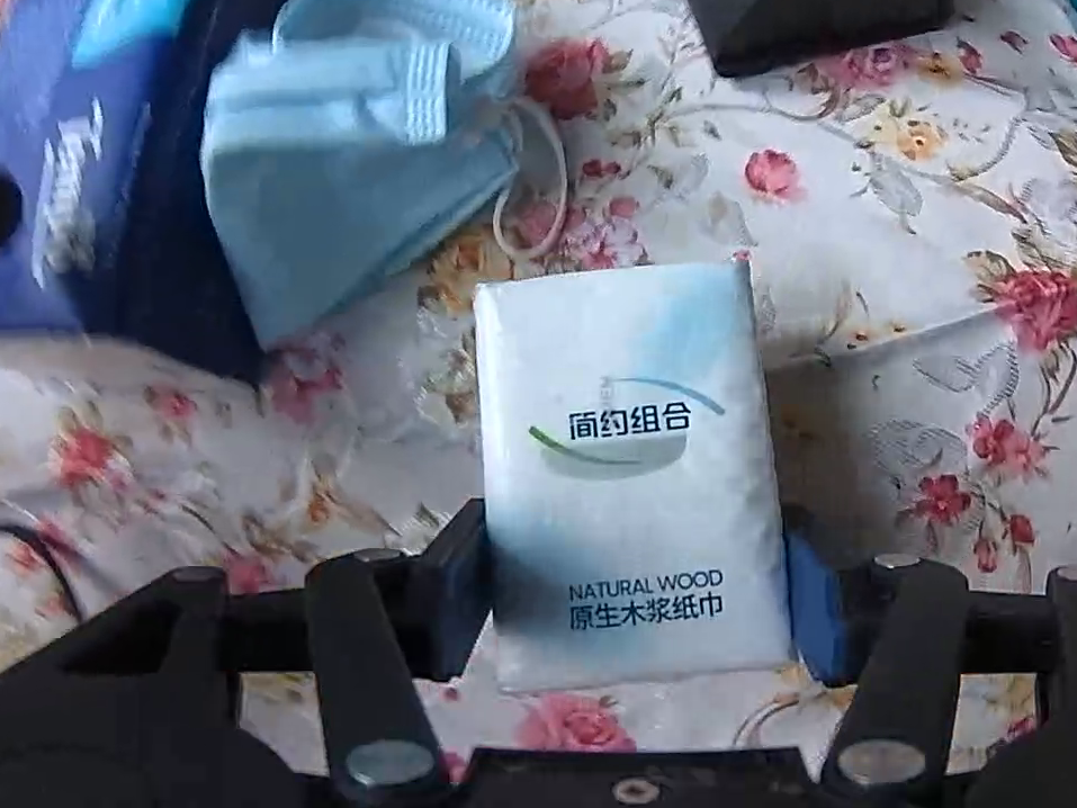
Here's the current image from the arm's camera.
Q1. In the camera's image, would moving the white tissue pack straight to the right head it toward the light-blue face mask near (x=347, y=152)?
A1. no

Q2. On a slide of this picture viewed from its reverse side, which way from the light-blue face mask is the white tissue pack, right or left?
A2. left

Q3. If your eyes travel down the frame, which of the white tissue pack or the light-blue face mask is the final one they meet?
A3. the white tissue pack

